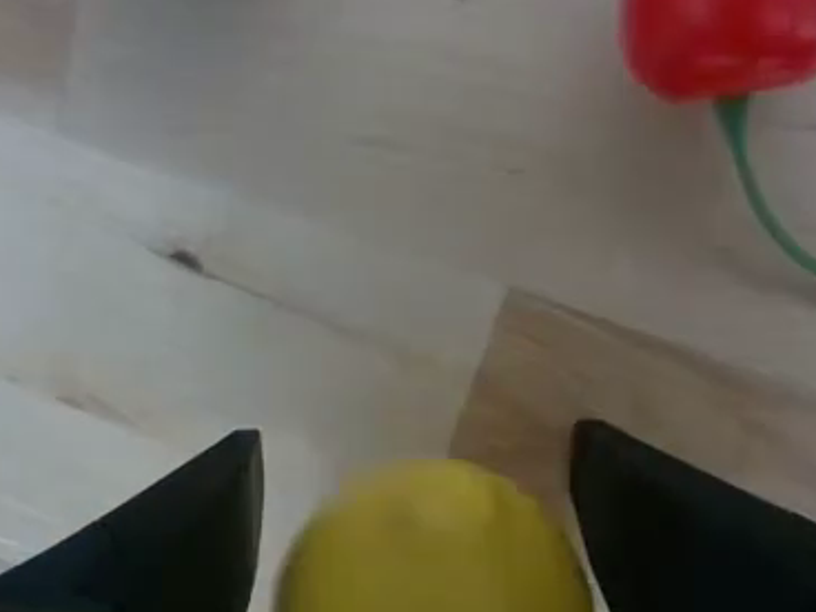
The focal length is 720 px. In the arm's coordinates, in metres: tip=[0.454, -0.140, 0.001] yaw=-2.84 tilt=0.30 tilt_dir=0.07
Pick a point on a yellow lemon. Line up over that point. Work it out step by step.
Yellow lemon: pixel (433, 588)
Going straight down, the gripper lands at: (413, 457)
Offset right in the image ≈ 0.009 m
Offset up in the image ≈ -0.001 m
Image right, in the arm's axes = (cos(yaw), sin(yaw)) = (cos(-2.84), sin(-2.84)) = (-0.955, -0.297)
Image up, in the arm's axes = (-sin(yaw), cos(yaw)) = (0.297, -0.955)
Move = offset right * image right + offset up * image up = 0.009 * (-0.955, -0.297) + (-0.001) * (0.297, -0.955) = (-0.009, -0.002) m
Goal = tip + move = (0.454, -0.140) + (-0.009, -0.002) = (0.445, -0.142) m
Length of the move = sqrt((-0.009)^2 + (-0.002)^2) = 0.009 m
Already lined up (within 0.02 m)? 0.009 < 0.02, so yes
